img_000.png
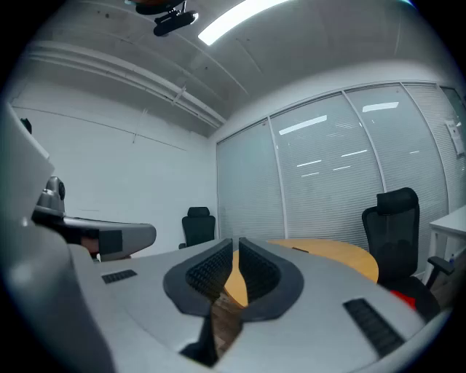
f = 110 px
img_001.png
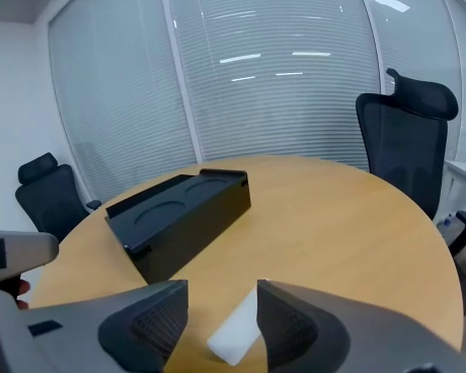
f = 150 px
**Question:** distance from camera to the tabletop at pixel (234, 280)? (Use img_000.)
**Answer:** 1.5 feet

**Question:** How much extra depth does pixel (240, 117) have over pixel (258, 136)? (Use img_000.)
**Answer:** 0.8 feet

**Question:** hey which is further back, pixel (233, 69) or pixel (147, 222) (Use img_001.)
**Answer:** pixel (233, 69)

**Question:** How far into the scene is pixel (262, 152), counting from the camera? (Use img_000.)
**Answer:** 4.6 feet

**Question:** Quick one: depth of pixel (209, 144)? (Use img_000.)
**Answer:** 7.0 feet

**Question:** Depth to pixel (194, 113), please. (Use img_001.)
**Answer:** 2.5 feet

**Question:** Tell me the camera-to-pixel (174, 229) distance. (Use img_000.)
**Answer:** 4.5 feet

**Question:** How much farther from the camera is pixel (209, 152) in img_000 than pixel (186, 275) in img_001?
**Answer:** 6.3 feet

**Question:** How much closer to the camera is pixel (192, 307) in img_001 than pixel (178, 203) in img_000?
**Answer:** 4.5 feet

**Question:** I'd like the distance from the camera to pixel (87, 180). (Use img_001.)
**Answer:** 3.1 feet

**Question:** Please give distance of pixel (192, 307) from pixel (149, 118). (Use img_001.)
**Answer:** 3.0 feet

